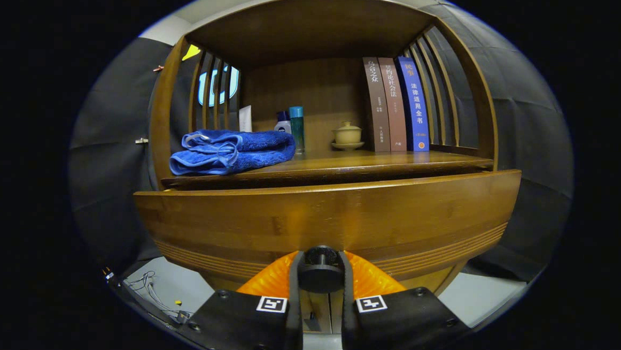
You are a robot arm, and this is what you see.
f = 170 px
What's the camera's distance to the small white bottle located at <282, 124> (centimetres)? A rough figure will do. Maybe 46 centimetres.
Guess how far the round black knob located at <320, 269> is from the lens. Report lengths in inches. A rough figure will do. Somewhere near 4 inches.
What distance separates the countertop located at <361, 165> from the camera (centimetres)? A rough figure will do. That's 18 centimetres.
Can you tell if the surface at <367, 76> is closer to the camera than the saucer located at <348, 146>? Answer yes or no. yes
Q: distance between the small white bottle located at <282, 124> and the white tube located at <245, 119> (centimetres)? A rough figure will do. Best guess: 11 centimetres.
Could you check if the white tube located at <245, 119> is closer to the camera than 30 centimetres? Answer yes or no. no
